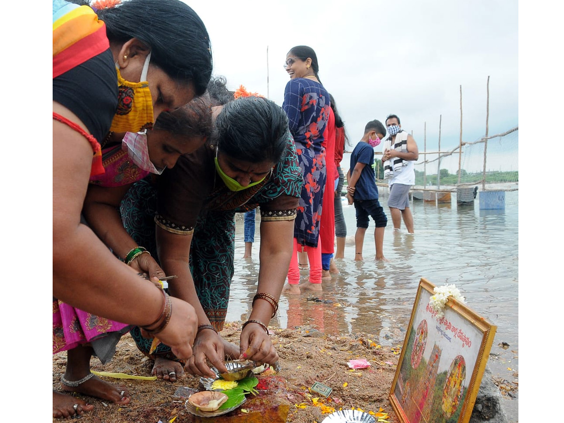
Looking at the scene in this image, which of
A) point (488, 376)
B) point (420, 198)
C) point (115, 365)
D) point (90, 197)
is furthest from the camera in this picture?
point (420, 198)

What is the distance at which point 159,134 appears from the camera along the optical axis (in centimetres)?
200

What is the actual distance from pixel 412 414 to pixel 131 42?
1730 mm

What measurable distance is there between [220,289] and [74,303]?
1625 millimetres

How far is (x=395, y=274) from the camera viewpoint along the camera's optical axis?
5609mm

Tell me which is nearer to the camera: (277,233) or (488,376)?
(488,376)

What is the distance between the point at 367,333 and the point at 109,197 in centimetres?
200

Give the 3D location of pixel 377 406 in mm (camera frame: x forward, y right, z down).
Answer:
(2152, 436, 895)

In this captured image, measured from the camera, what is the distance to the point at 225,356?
2.64 metres

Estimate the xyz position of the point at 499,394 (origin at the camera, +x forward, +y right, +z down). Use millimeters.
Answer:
(1696, 785, 661)

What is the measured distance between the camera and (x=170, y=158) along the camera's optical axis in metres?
2.05

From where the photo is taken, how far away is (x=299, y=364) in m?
2.70

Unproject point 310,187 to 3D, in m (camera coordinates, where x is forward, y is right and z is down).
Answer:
(4.48, 0.28, -0.23)

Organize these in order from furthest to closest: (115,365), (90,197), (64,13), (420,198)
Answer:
(420,198) → (115,365) → (90,197) → (64,13)

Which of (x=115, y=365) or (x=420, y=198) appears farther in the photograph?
(x=420, y=198)

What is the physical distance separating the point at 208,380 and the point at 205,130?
1.12m

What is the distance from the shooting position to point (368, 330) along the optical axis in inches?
134

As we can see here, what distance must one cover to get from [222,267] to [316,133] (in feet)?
6.78

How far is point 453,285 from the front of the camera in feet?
6.31

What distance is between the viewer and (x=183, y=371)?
2676 millimetres

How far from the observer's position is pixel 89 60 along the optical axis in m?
1.29

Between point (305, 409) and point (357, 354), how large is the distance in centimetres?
85
